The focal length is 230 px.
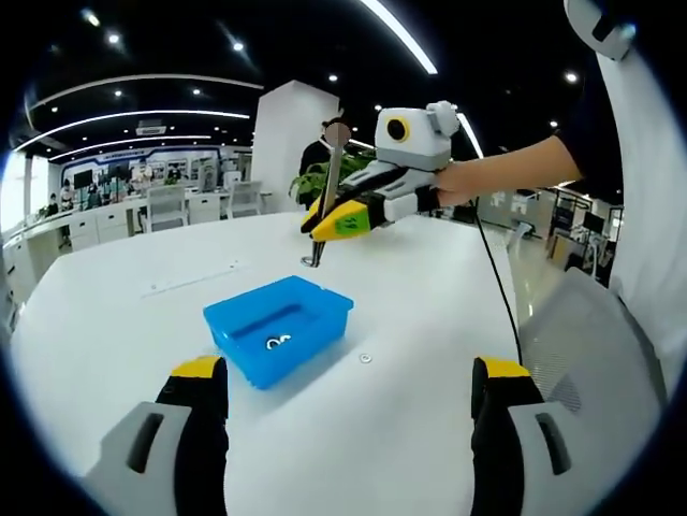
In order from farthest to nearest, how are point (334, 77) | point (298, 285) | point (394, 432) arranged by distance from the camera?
point (334, 77) → point (298, 285) → point (394, 432)

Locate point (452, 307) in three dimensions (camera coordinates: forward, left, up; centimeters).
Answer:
(40.6, -20.5, -9.5)

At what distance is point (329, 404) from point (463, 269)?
0.577 m

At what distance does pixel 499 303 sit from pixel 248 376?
0.500 m

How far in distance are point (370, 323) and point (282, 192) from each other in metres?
2.975

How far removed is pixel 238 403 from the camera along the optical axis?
0.571 ft

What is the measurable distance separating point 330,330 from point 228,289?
0.779 ft

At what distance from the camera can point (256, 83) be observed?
2.718m

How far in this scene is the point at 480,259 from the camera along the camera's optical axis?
0.750 m

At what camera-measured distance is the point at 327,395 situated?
0.207 m

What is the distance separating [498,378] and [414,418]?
0.496ft

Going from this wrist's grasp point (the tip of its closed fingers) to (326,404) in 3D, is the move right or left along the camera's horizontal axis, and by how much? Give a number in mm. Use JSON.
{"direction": "left", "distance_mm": 25}

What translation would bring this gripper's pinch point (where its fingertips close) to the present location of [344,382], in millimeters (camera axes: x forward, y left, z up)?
(111, 8, -78)

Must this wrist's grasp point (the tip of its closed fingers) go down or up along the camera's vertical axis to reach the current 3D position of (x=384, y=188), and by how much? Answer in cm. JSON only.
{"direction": "up", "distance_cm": 12.4}

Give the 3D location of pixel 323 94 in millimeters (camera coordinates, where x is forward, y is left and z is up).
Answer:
(2995, 402, 2714)

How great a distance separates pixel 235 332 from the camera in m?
0.272

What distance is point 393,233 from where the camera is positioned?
1.008 meters

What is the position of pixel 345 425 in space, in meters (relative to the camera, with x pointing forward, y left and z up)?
(0.172, 0.003, -0.155)

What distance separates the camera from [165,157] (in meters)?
3.878

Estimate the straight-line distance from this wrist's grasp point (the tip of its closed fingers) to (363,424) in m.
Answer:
0.115

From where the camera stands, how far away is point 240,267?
491 millimetres

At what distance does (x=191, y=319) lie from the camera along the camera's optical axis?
0.925ft

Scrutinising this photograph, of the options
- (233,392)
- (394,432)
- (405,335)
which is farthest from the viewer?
(405,335)

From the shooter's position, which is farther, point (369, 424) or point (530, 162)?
point (530, 162)

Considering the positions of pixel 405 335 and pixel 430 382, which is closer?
pixel 430 382

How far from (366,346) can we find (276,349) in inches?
5.30

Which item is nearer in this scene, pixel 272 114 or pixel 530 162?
pixel 530 162
